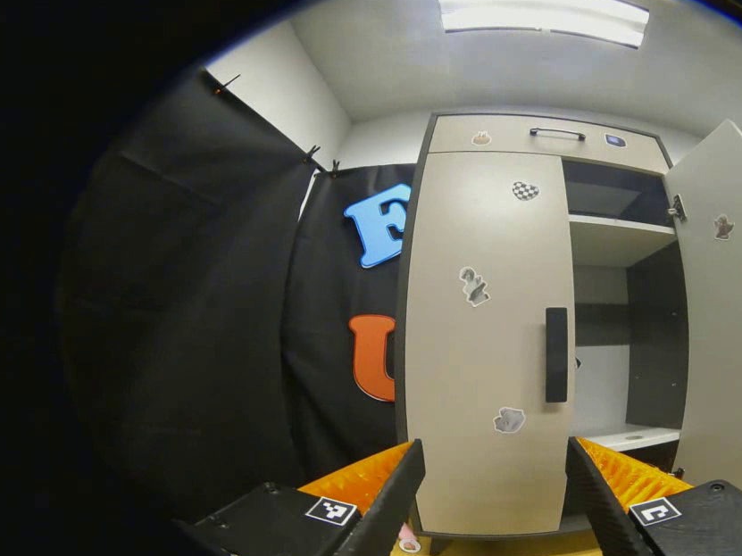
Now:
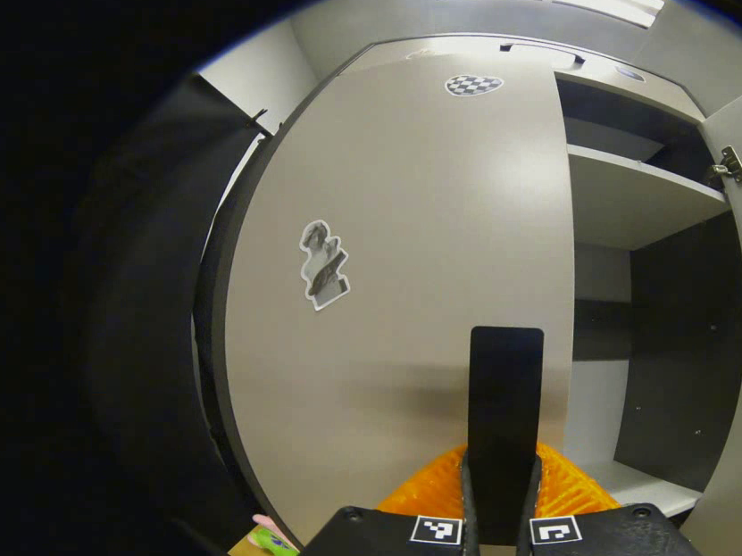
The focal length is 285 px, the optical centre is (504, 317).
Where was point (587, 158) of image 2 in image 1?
[581, 222]
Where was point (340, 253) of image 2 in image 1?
[483, 282]
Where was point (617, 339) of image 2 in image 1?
[619, 330]
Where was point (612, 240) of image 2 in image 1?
[611, 263]
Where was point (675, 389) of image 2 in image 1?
[657, 358]
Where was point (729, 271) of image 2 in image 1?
[678, 280]
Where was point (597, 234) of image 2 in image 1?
[600, 260]
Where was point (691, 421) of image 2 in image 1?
[669, 377]
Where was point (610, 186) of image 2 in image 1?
[602, 236]
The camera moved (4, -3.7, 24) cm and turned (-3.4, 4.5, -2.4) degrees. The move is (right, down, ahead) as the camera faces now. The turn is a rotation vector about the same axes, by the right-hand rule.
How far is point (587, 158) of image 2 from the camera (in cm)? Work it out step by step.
Same point in image 1: (581, 222)
Lens distortion: too large to triangulate
Depth by eye ≈ 21.2 cm
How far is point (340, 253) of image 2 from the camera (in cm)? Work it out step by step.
Same point in image 1: (483, 282)
Lens distortion: too large to triangulate
Depth by eye ≈ 15.8 cm
